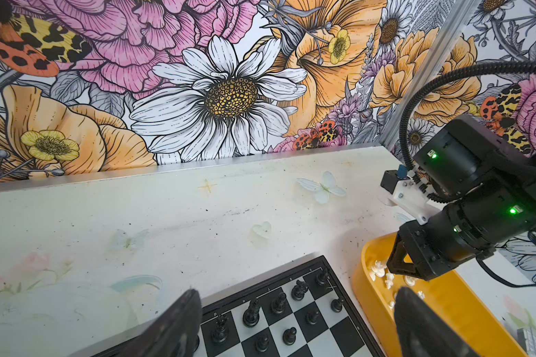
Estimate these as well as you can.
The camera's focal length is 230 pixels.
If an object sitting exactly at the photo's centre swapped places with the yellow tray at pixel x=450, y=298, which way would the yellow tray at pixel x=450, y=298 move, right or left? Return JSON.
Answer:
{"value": "left"}
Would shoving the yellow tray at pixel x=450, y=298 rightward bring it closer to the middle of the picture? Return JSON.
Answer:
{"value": "no"}
